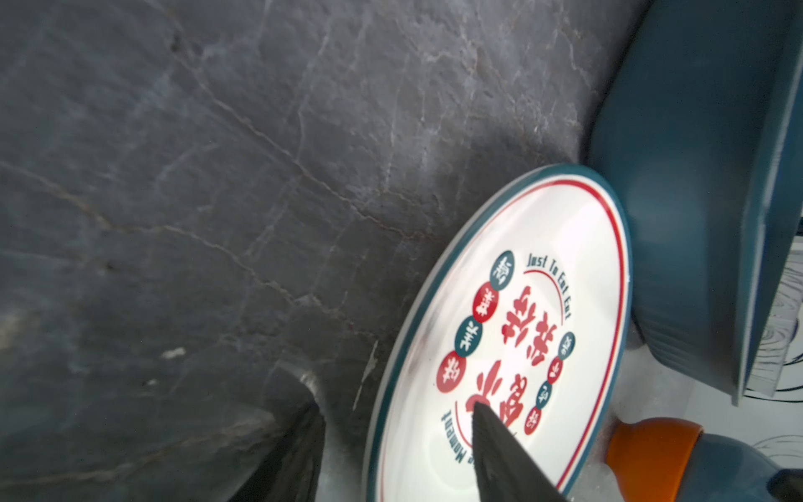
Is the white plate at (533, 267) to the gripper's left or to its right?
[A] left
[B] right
[B]

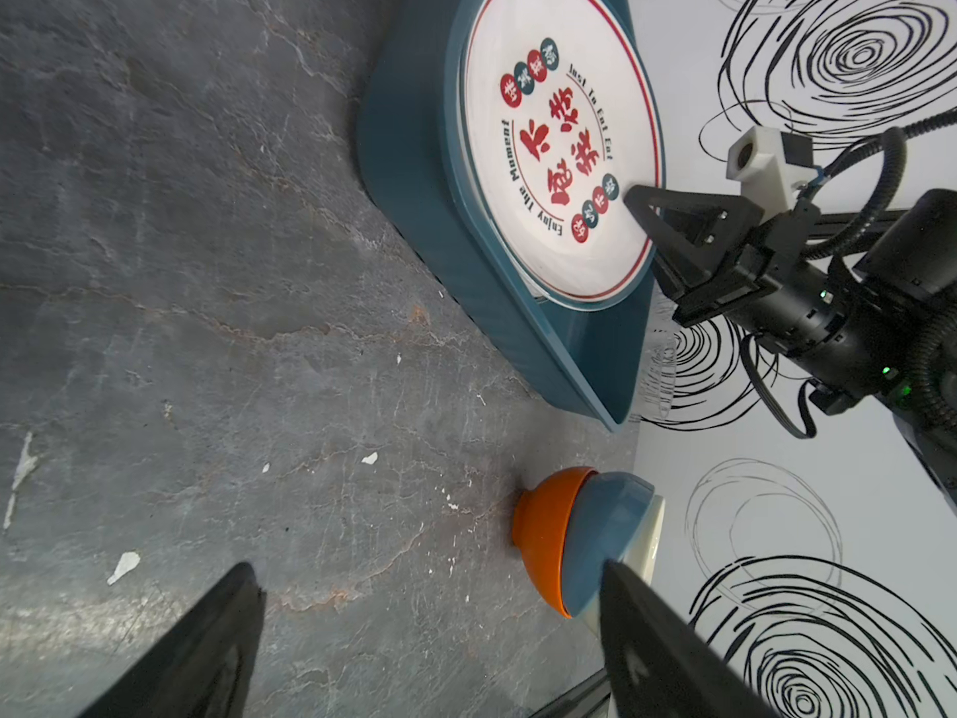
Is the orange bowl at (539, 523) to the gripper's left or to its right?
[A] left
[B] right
[B]

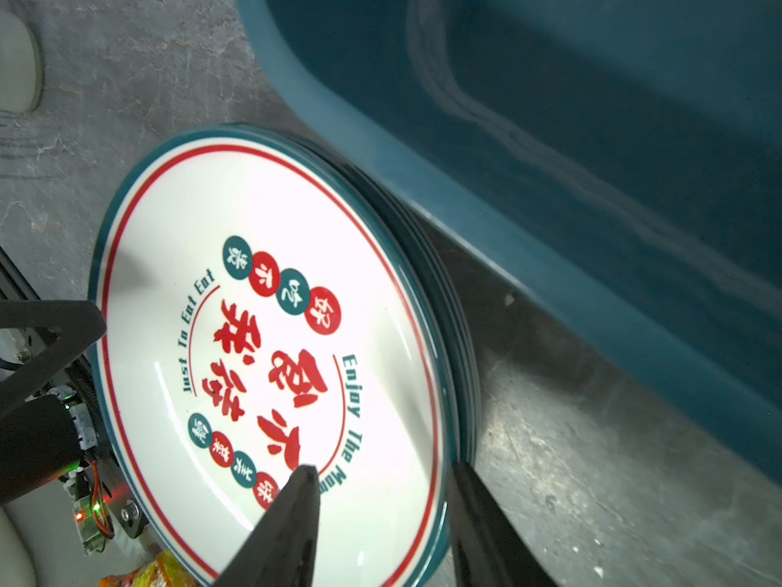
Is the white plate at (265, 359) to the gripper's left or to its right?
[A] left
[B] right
[A]

